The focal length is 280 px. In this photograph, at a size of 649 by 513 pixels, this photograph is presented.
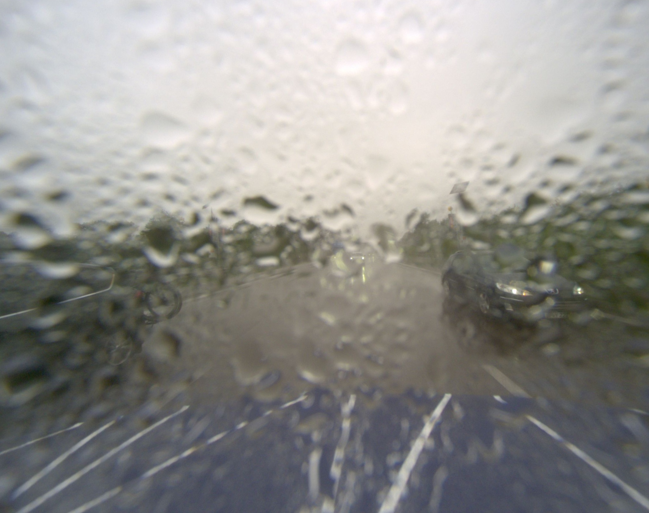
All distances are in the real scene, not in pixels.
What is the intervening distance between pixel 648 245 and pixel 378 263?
26.2 feet

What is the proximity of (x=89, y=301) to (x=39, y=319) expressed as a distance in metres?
0.60

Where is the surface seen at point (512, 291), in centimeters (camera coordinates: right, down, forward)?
(506, 94, 693)

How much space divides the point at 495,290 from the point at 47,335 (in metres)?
8.24

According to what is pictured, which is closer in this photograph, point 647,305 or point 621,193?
point 647,305

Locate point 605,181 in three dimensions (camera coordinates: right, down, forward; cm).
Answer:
(3126, -825, 2752)

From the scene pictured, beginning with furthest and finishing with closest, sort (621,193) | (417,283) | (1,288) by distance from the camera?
(621,193)
(417,283)
(1,288)

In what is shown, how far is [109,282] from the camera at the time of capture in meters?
4.42

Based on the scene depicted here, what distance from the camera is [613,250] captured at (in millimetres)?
6470

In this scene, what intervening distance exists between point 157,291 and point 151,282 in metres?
0.28

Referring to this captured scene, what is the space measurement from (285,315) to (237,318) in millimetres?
1235

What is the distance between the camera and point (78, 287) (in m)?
3.79

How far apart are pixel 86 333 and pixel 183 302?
72.6 inches

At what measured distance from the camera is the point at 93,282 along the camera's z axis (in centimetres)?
414

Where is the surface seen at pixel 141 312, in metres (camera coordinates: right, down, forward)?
(-3.09, 0.96, 5.22)

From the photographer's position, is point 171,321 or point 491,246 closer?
point 171,321

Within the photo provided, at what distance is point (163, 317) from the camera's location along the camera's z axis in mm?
5471

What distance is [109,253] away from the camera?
1998cm

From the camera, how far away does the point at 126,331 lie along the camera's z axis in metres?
4.32

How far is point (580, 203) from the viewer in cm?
3183

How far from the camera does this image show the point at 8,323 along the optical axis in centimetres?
333

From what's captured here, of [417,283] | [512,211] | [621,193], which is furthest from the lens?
[512,211]

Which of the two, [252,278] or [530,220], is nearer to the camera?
[252,278]
